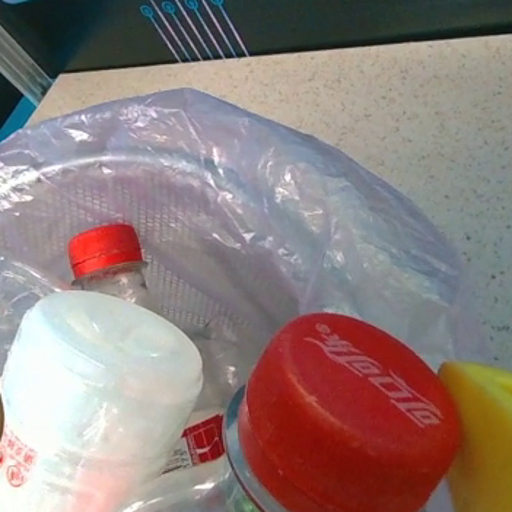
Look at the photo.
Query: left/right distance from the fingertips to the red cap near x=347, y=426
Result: 0.019 m to the right.
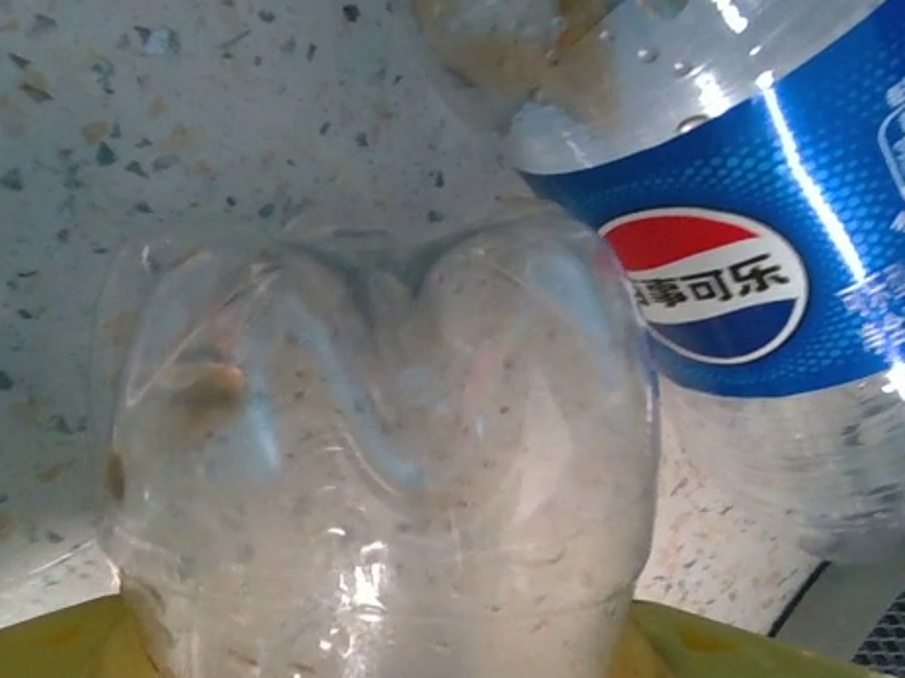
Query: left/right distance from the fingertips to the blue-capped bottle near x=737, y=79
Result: 0.038 m to the right.
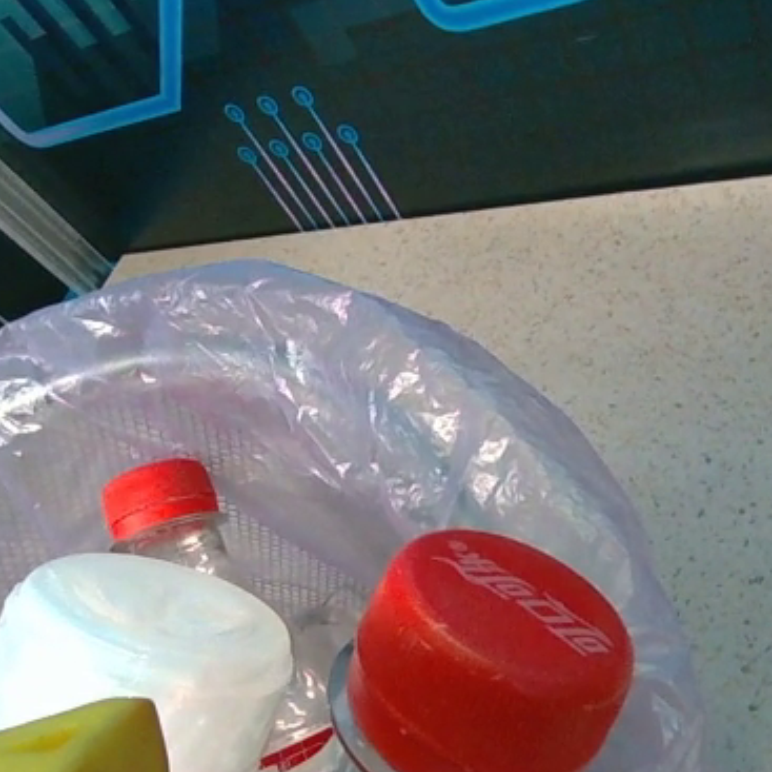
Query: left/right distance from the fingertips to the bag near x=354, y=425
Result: 0.021 m to the left.
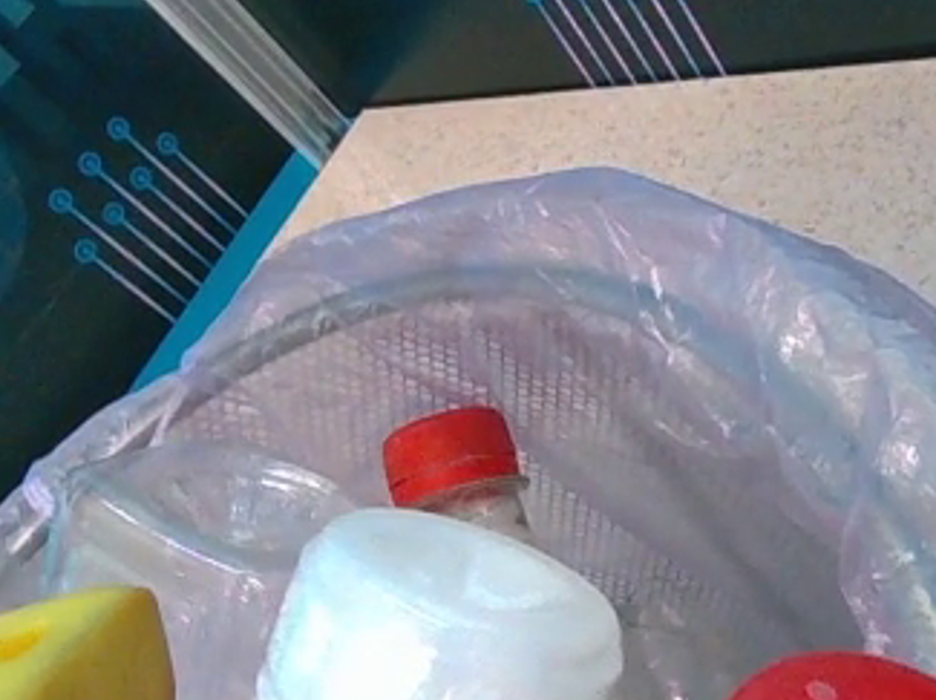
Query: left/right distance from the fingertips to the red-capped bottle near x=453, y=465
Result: 0.029 m to the left.
